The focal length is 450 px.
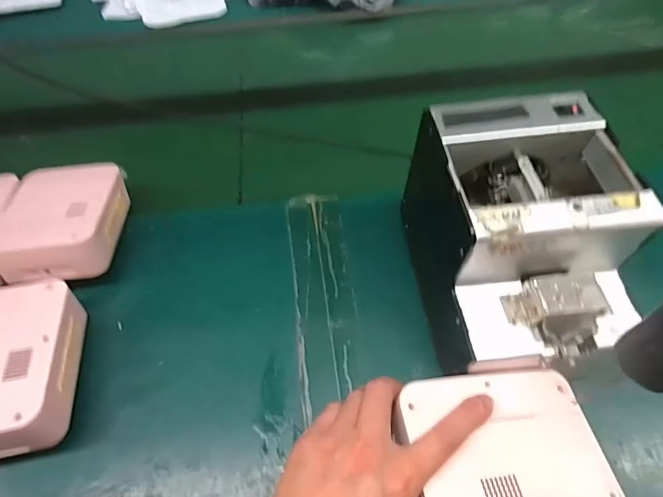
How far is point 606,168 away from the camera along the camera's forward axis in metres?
0.33

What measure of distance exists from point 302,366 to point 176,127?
32.9 centimetres

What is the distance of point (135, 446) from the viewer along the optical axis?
0.35 meters

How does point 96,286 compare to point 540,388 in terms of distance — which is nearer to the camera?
point 540,388

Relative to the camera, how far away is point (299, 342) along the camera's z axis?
40.0 cm

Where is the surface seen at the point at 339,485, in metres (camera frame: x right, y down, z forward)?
(0.004, 0.137, 0.268)

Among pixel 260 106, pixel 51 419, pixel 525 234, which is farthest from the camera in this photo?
pixel 260 106

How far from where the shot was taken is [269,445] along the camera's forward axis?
356 mm

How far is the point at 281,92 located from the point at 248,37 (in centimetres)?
10.9

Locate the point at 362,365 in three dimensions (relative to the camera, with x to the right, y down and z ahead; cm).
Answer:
(2.5, 9.9, 39.1)

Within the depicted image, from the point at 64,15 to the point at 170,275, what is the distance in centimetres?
56.5

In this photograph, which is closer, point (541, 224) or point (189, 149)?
point (541, 224)

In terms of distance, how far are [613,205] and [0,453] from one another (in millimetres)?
462

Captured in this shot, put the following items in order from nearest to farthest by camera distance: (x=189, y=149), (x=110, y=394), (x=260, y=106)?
(x=110, y=394) < (x=189, y=149) < (x=260, y=106)

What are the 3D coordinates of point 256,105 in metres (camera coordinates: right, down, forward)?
(-0.102, -0.195, 0.595)

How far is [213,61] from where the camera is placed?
0.58 meters

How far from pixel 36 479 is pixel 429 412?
0.990 ft

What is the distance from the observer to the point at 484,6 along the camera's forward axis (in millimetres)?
743

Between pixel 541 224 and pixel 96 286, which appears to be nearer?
pixel 541 224

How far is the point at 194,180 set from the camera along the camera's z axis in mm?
535

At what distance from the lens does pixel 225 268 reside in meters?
0.55

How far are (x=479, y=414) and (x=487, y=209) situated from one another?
135mm

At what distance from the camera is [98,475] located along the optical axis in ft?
1.12
